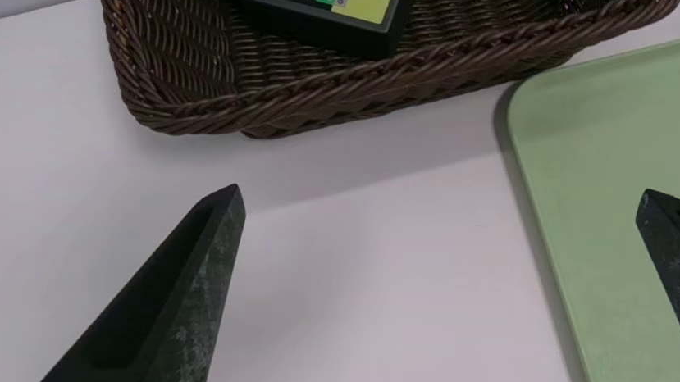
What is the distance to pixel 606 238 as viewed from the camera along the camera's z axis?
30.6 centimetres

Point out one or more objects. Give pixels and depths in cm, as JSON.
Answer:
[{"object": "dark wicker basket", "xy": [403, 79], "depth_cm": 26.1}]

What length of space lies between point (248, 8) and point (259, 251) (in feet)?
0.520

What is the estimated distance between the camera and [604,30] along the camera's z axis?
252 millimetres

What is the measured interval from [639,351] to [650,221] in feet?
0.705

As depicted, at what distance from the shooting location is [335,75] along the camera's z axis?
0.871 ft

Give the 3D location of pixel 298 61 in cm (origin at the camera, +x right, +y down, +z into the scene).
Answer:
(-2.7, -8.9, 37.7)

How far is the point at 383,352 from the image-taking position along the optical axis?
0.311 metres

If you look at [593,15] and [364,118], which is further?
[364,118]

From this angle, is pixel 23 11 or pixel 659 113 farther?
pixel 23 11

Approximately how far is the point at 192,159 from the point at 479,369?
0.237 metres

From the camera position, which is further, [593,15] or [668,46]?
[668,46]

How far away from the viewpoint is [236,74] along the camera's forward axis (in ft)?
1.256

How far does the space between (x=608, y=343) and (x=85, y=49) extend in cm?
42.6

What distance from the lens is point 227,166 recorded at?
375 mm

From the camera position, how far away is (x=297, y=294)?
33.4cm

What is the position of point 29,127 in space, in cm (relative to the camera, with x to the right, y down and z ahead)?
(-22.6, -4.6, 41.9)

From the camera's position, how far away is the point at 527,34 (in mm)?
259
